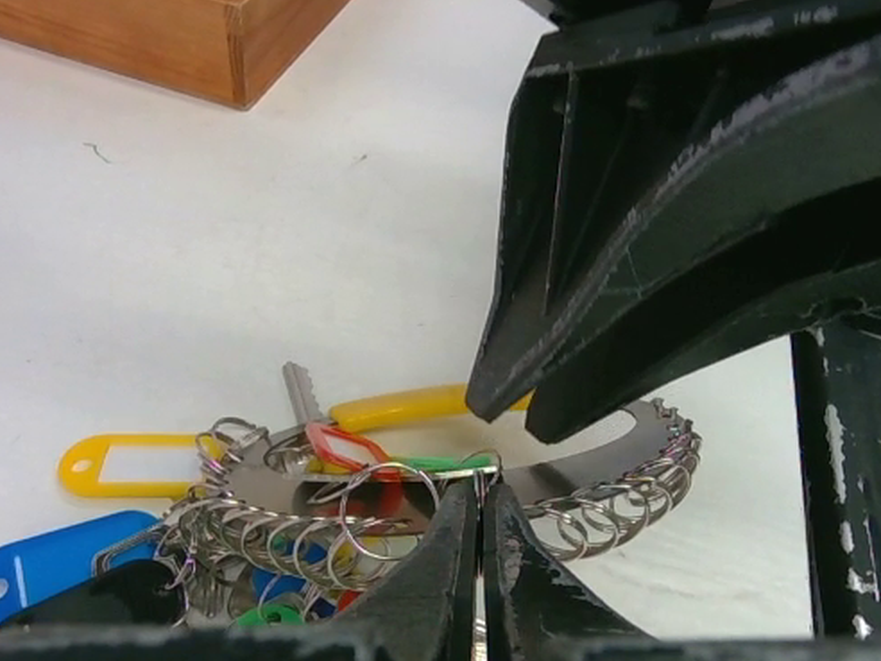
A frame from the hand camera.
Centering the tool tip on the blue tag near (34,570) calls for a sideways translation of 12 centimeters left.
